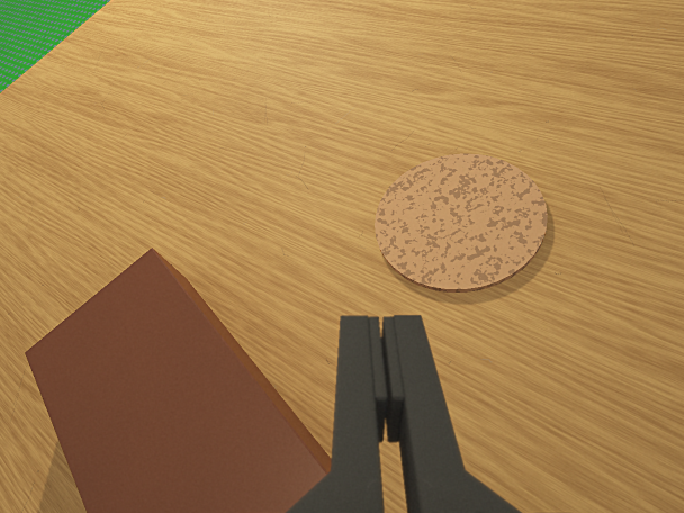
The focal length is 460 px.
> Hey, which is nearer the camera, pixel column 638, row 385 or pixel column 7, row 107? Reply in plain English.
Comparing pixel column 638, row 385 and pixel column 7, row 107, the smaller distance from the camera belongs to pixel column 638, row 385.
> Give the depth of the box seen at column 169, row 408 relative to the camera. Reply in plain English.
The range from the camera to the box seen at column 169, row 408 is 221 mm.
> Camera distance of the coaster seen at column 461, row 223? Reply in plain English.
Judging by eye, the coaster seen at column 461, row 223 is 278 mm from the camera.
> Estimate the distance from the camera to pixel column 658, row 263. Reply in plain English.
Along the camera's viewing axis, pixel column 658, row 263 is 239 mm out.
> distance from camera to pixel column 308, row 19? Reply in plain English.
The picture puts pixel column 308, row 19 at a depth of 454 mm.
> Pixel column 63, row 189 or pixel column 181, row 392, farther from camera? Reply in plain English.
Of pixel column 63, row 189 and pixel column 181, row 392, the one sitting further away is pixel column 63, row 189.
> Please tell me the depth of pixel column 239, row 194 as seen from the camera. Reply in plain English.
From where the picture was taken, pixel column 239, row 194 is about 348 mm away.
